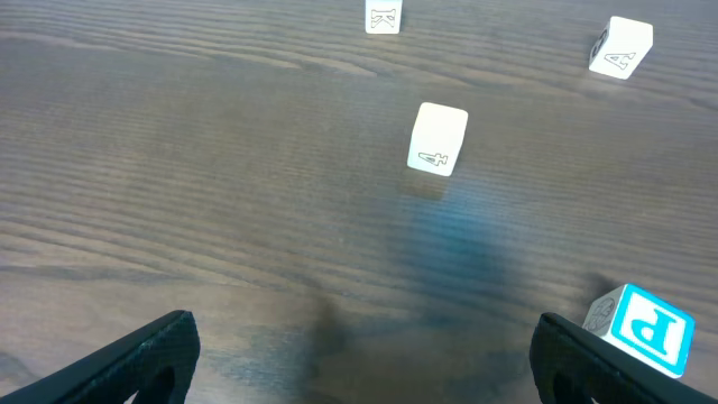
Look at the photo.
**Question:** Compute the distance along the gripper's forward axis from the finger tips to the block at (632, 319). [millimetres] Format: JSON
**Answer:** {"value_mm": 49}

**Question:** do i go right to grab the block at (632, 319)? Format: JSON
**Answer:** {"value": true}

